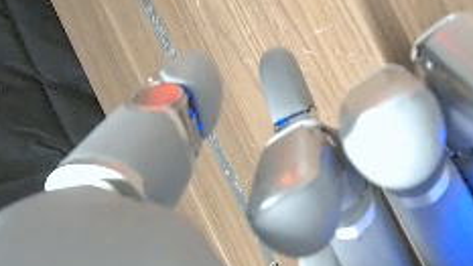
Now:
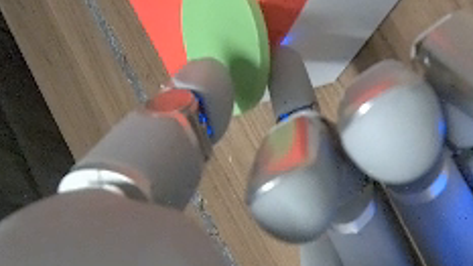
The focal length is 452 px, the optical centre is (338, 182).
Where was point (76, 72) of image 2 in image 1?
out of view
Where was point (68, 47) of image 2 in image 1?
out of view
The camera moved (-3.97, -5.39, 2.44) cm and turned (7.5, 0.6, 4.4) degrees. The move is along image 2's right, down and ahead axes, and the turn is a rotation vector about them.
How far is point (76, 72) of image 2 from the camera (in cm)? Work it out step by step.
Same point in image 1: out of view, so can't triangulate
Depth: about 49.6 cm
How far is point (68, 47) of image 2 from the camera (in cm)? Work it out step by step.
Same point in image 1: out of view, so can't triangulate
Depth: about 48.9 cm
